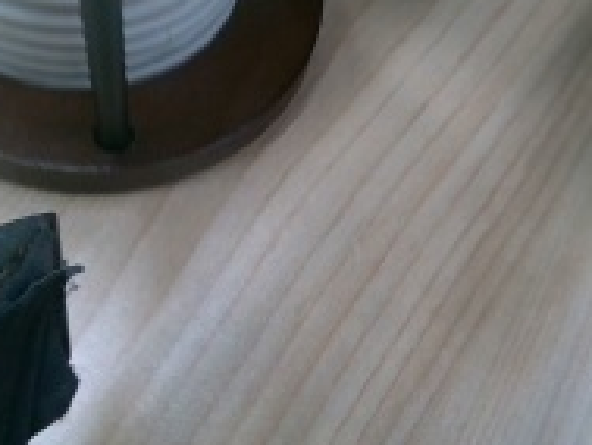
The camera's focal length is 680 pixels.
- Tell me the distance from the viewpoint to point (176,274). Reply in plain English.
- It's roughly 14.6 cm from the lens.
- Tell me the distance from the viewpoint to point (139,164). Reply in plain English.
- It's roughly 14.4 cm from the lens.
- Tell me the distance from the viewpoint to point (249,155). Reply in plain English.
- It's roughly 16.2 cm from the lens.
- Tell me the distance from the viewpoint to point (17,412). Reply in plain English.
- It's roughly 7.9 cm from the lens.
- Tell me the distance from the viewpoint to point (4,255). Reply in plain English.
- It's roughly 8.1 cm from the lens.
